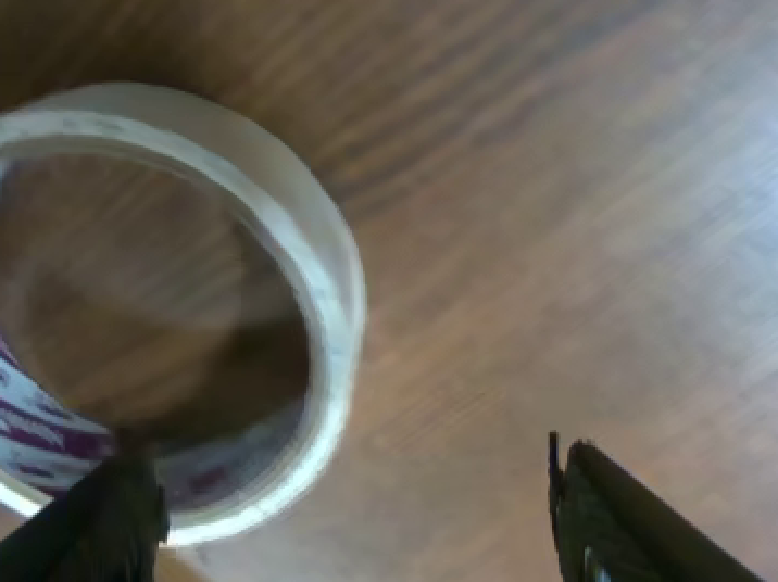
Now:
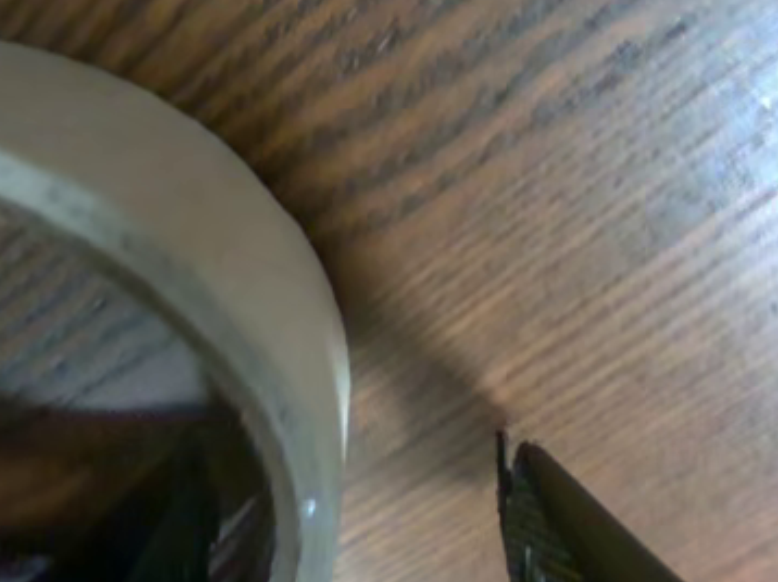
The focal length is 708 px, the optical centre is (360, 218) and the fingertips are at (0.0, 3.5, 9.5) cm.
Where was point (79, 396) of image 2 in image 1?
[188, 319]
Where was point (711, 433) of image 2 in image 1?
[606, 359]
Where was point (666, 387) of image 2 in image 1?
[571, 323]
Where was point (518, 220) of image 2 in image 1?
[469, 205]
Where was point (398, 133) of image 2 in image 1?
[395, 149]
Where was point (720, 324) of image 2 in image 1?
[601, 277]
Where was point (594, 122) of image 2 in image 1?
[510, 146]
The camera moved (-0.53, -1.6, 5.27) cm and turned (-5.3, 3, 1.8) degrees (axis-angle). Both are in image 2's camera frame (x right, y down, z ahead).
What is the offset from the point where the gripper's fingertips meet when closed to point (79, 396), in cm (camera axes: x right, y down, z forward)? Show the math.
Same point in image 1: (188, 319)
Lens distortion: small
Without the rotation = (188, 319) rotated by (5.3, -3, -1.8) degrees = (152, 260)
Shift in y = 260 − 396 = -136 px
Pixels from centre = 260 − 218 = 42 px
Depth = (focal length × move down − pixels from centre × move ahead) ÷ shift = (708 × (-1.6) − 42 × 5.27) ÷ (-136) = (-1132.8 − 221.34) ÷ (-136) = -1354.14 ÷ (-136) = 10.0 cm
Right of the camera = (x − centre x) × depth ÷ focal length = (79 − 360) × 10.0 ÷ 708 = -4.0 cm
Down from the camera = (y − centre y) × depth ÷ focal length = (396 − 218) × 10.0 ÷ 708 = 2.5 cm
Offset = (right, down, depth) − fingertips = (-4.0, 2.5, 10.0) − (0.0, 3.5, 9.5) = (-4.0, -1.0, 0.5) cm
Between the fingers? maybe
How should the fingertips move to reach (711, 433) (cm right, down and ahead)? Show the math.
Same point in image 1: (606, 359)
Lens distortion: small
Without the rotation = (606, 359) rotated by (5.3, -3, -1.8) degrees = (565, 283)
Shift in y = 283 − 433 = -150 px
Pixels from centre = 283 − 218 = 65 px
Depth = (focal length × move down − pixels from centre × move ahead) ÷ shift = (708 × (-1.6) − 65 × 5.27) ÷ (-150) = (-1132.8 − 342.55) ÷ (-150) = -1475.35 ÷ (-150) = 9.8 cm
Right of the camera = (x − centre x) × depth ÷ focal length = (711 − 360) × 9.8 ÷ 708 = 4.9 cm
Down from the camera = (y − centre y) × depth ÷ focal length = (433 − 218) × 9.8 ÷ 708 = 3.0 cm
Offset = (right, down, depth) − fingertips = (4.9, 3.0, 9.8) − (0.0, 3.5, 9.5) = (4.9, -0.5, 0.3) cm
Between the fingers? maybe
